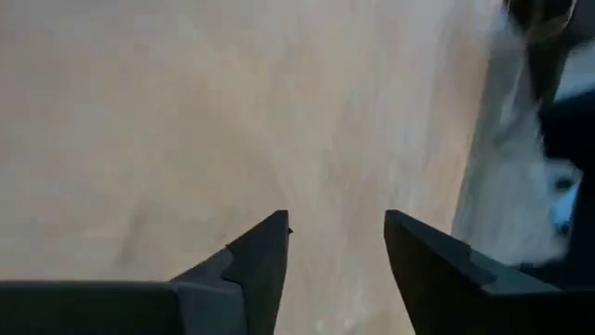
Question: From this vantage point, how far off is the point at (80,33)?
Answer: about 14.1 centimetres

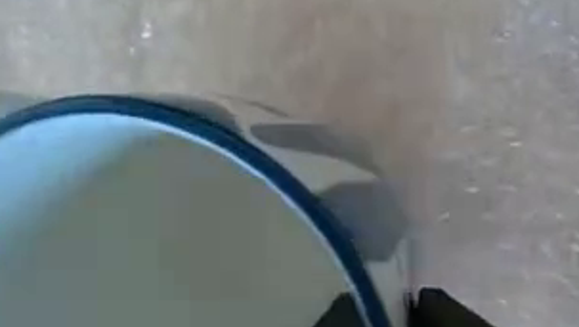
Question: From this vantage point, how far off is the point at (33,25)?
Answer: about 21.9 centimetres

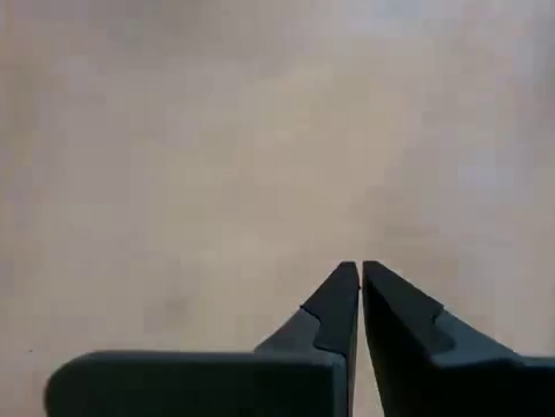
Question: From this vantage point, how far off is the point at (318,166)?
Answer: about 17.9 centimetres

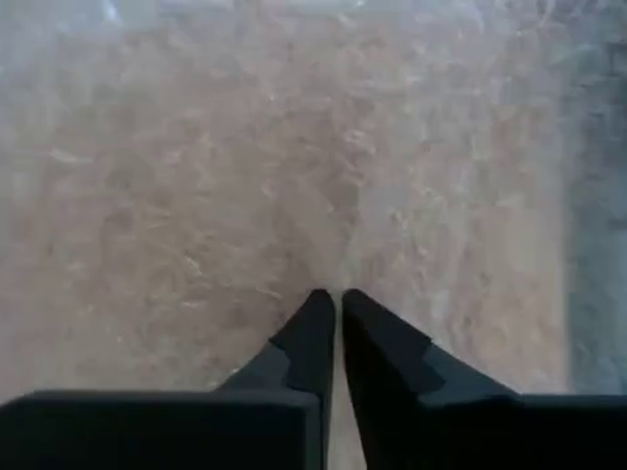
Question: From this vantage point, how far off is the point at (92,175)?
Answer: about 11.3 centimetres

